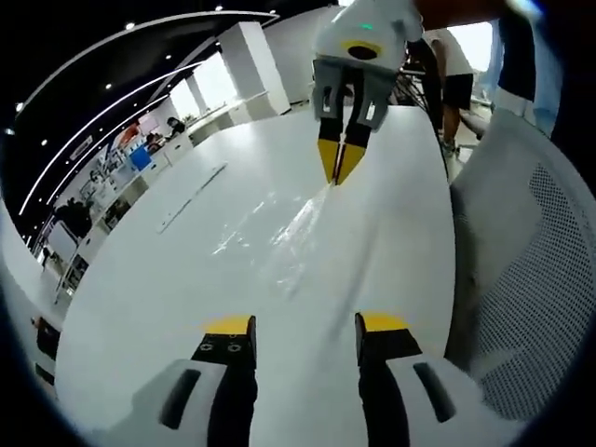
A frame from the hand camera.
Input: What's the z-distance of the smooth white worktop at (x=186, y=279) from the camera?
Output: 274 mm
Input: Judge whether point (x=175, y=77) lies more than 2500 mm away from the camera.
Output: Yes
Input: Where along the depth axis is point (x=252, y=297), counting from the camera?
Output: 223 mm
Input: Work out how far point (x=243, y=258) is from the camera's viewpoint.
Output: 273 mm
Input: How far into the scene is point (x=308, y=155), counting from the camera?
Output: 437 mm
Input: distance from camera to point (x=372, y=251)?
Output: 221 mm
